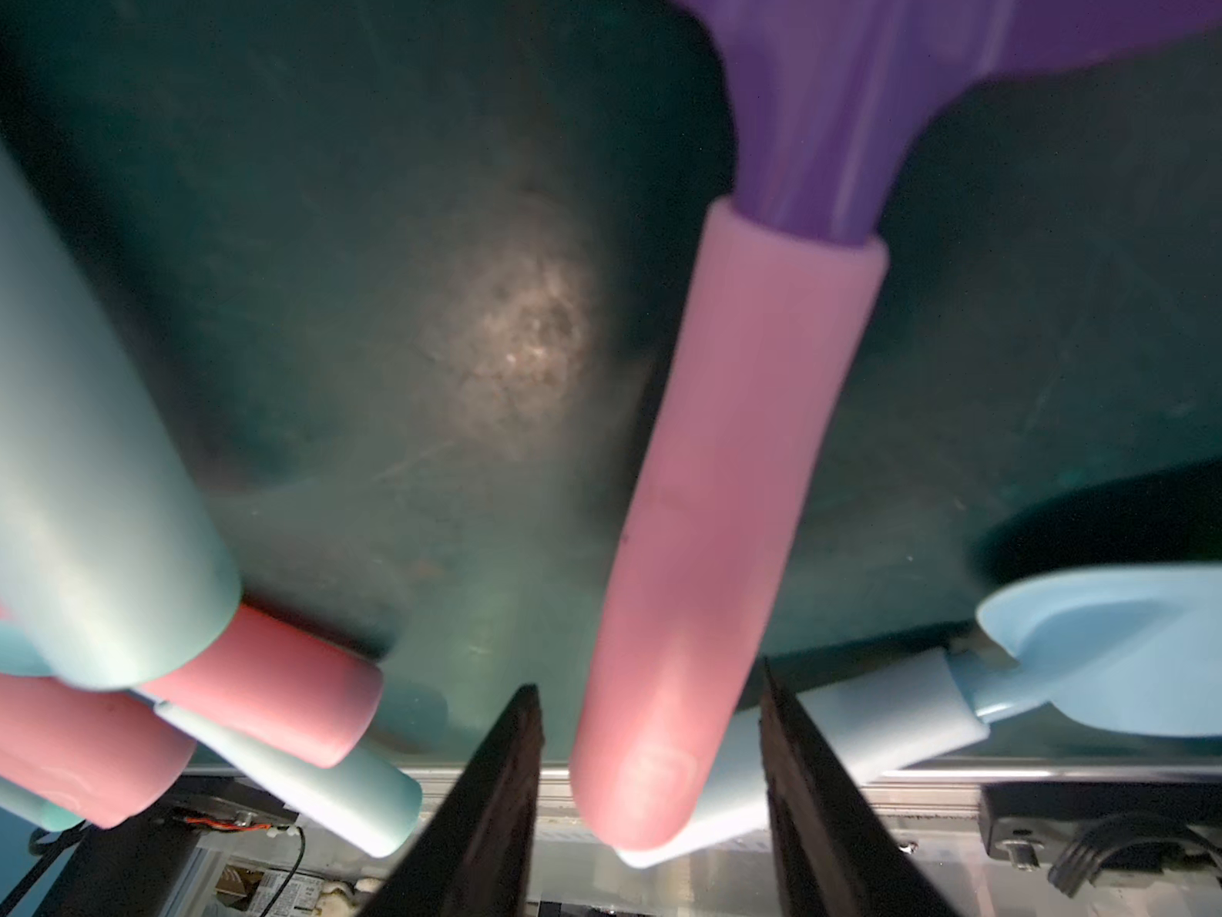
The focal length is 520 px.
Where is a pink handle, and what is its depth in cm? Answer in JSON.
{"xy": [782, 295], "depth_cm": 5.0}
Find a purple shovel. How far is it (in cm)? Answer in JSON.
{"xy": [844, 67], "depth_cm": 4.2}
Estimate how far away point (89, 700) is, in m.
0.17
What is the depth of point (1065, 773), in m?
0.16
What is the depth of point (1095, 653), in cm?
9.6
